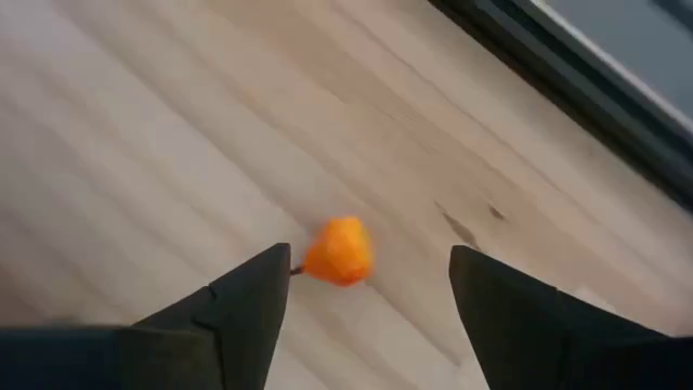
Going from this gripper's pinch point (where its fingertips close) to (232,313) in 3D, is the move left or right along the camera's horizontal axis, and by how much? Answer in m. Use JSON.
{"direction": "left", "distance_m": 0.031}

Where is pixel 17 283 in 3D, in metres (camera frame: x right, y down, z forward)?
(-0.162, 0.043, 0.173)

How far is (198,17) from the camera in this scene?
0.184m

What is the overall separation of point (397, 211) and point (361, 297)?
0.152ft

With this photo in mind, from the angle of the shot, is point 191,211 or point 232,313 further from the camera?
point 191,211

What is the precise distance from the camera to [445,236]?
0.176 metres

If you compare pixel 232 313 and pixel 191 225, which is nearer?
pixel 232 313

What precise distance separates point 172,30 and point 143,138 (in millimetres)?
59

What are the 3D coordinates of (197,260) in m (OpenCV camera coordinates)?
(-0.073, 0.031, 0.174)

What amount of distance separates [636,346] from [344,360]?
14.3cm

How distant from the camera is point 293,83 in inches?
7.15

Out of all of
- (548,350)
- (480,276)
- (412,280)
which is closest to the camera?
(548,350)

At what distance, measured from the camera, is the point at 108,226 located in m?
0.175

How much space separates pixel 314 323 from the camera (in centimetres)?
17.2

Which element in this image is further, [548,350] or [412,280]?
[412,280]

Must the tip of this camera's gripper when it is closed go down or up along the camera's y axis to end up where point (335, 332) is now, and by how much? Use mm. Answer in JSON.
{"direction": "down", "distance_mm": 48}

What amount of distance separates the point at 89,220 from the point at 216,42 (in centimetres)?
11.1

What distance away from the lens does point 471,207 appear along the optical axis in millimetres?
177

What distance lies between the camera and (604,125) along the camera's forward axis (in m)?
0.174

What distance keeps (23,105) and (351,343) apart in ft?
0.679

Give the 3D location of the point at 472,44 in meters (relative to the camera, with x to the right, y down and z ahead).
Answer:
(0.068, -0.080, 0.184)

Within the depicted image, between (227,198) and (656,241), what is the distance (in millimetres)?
218

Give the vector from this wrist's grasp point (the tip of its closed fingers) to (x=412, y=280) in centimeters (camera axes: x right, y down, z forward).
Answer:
(2.3, 2.2, 6.5)

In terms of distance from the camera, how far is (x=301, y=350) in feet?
0.562

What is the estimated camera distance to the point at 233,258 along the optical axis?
0.175 meters

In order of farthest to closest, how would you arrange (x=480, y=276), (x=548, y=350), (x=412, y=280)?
(x=412, y=280)
(x=480, y=276)
(x=548, y=350)

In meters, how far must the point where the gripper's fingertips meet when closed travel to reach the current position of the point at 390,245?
0.068
